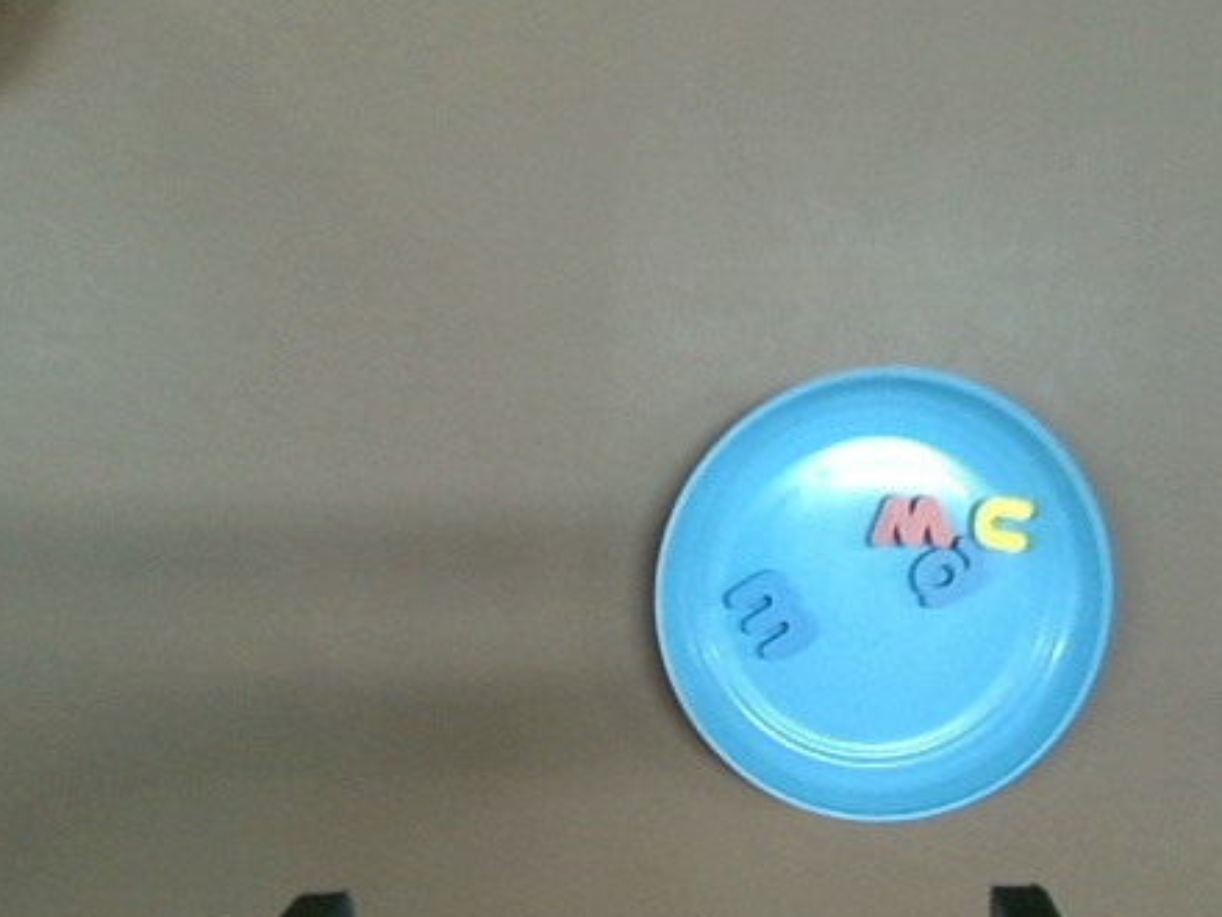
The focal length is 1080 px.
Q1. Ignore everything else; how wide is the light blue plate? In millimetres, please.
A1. Probably around 195 millimetres.

